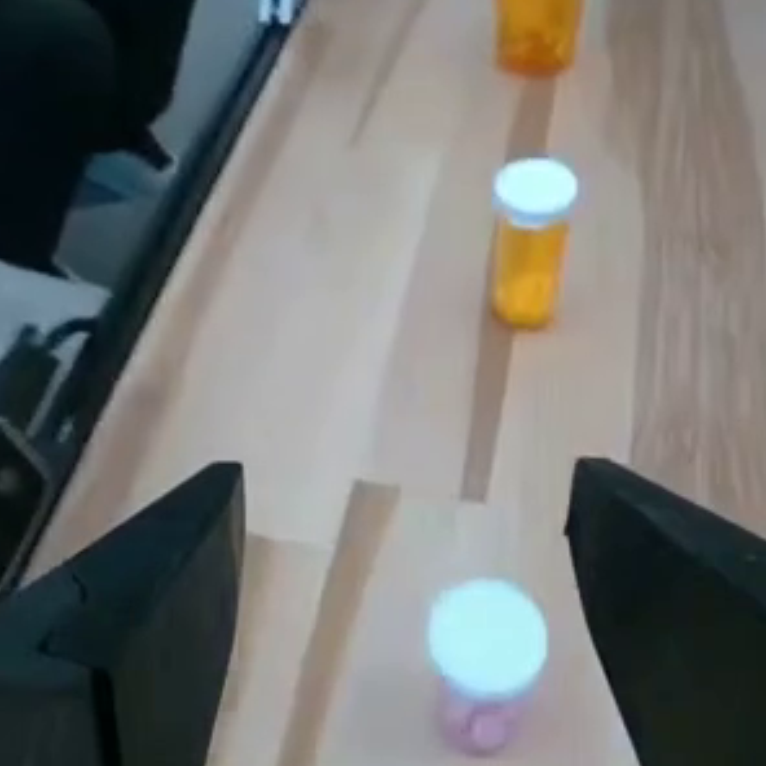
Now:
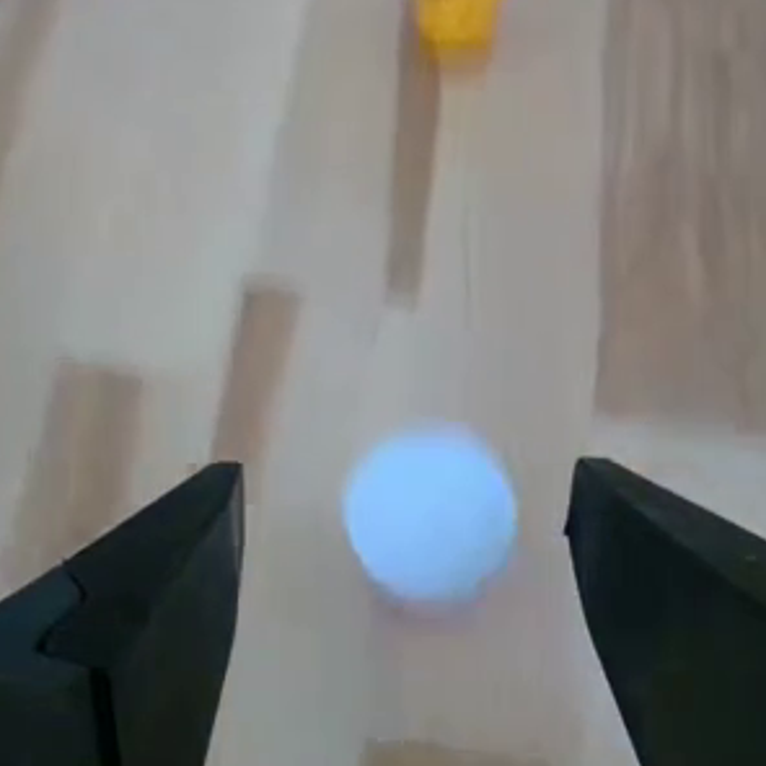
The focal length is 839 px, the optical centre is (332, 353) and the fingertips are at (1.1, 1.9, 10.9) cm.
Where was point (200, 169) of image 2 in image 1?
[326, 393]
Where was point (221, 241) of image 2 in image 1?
[337, 449]
